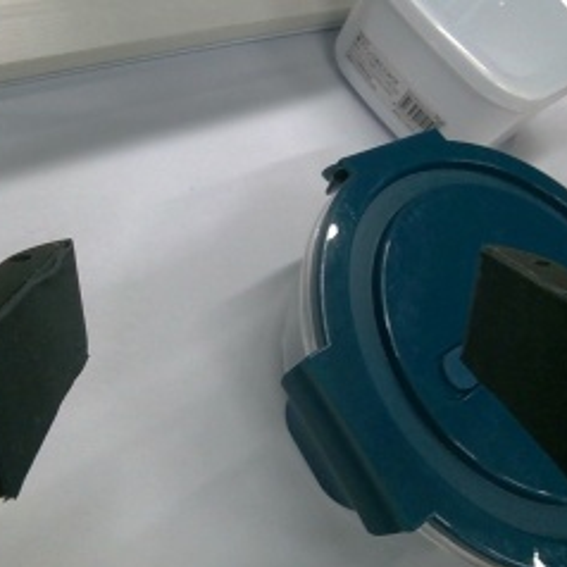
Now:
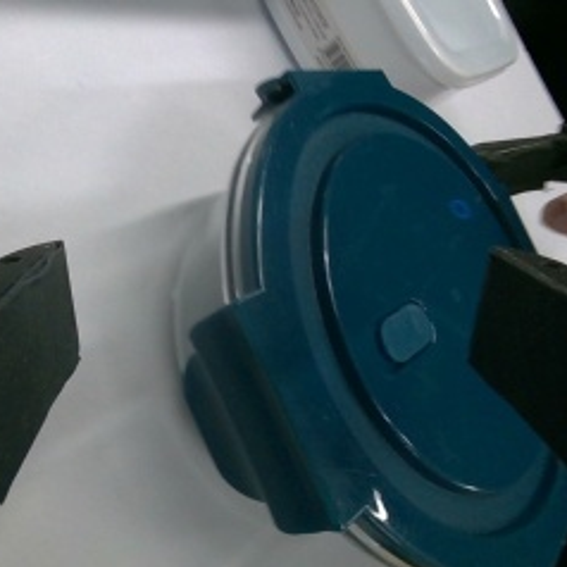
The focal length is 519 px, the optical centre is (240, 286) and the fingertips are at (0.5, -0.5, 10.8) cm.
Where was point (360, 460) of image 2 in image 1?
[427, 474]
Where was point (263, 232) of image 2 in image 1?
[326, 299]
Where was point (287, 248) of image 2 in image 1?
[348, 309]
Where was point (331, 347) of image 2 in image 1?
[396, 383]
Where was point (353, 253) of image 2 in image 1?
[411, 300]
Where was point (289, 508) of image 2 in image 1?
[374, 515]
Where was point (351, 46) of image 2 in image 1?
[422, 95]
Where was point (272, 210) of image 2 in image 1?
[333, 280]
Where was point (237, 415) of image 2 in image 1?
[323, 443]
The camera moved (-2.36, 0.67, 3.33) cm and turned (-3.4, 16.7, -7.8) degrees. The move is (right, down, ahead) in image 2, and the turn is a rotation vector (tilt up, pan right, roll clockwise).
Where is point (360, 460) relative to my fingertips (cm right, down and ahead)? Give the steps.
Match in image 1: (427, 474)
Lens distortion: small
Corrected for the turn = (427, 474) rotated by (3.4, -16.7, 7.8) degrees = (244, 443)
Disparity in x = 244 - 360 = -116 px
Pixels from centre = 244 - 240 = 4 px
Depth = (focal length * move right - pixels from centre * move ahead) / disparity = (519 * (-2.36) - 4 * 3.33) / (-116) = (-1224.84 - 13.32) / (-116) = -1238.16 / (-116) = 10.7 cm
Right of the camera = (x - centre x) * depth / focal length = (360 - 240) * 10.7 / 519 = 2.5 cm
Down from the camera = (y - centre y) * depth / focal length = (460 - 286) * 10.7 / 519 = 3.6 cm
From the fingertips = (right, down, depth) - fingertips = (2.5, 3.6, 10.7) - (0.5, -0.5, 10.8) = (2.0, 4.1, -0.1) cm
Would closing now pinch that exact spot? no
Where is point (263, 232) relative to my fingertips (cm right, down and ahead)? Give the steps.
Match in image 1: (326, 299)
Lens distortion: small
Corrected for the turn = (326, 299) rotated by (3.4, -16.7, 7.8) degrees = (174, 269)
Disparity in x = 174 - 263 = -89 px
Pixels from centre = 174 - 240 = -66 px
Depth = (focal length * move right - pixels from centre * move ahead) / disparity = (519 * (-2.36) - (-66) * 3.33) / (-89) = (-1224.84 - (-219.78)) / (-89) = -1005.06 / (-89) = 11.3 cm
Right of the camera = (x - centre x) * depth / focal length = (263 - 240) * 11.3 / 519 = 0.5 cm
Down from the camera = (y - centre y) * depth / focal length = (232 - 286) * 11.3 / 519 = -1.2 cm
From the fingertips = (right, down, depth) - fingertips = (0.5, -1.2, 11.3) - (0.5, -0.5, 10.8) = (0.0, -0.7, 0.5) cm
Would closing now pinch that exact spot? maybe
